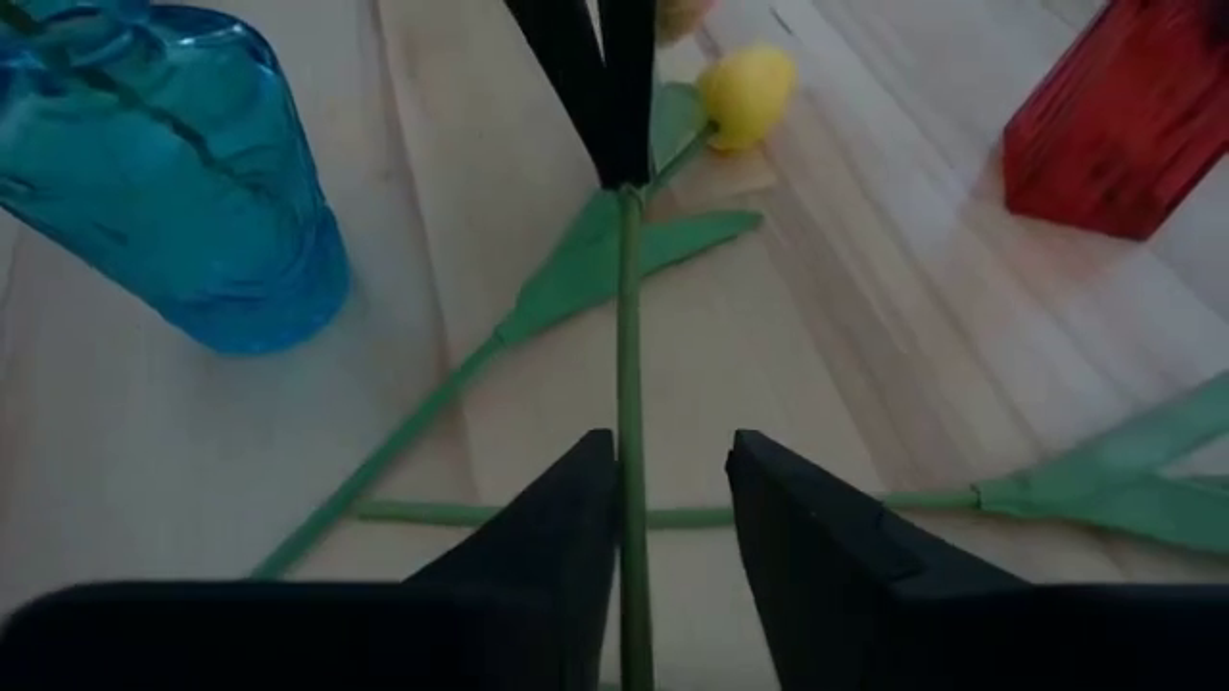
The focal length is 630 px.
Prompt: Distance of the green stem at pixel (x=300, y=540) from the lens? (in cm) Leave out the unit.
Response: 16.8

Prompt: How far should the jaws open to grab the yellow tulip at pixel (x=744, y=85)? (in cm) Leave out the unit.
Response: 3.6

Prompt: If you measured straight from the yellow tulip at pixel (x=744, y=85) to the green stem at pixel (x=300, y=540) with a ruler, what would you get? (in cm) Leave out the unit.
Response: 20.9

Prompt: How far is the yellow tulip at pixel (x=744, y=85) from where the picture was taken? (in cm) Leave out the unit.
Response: 23.1

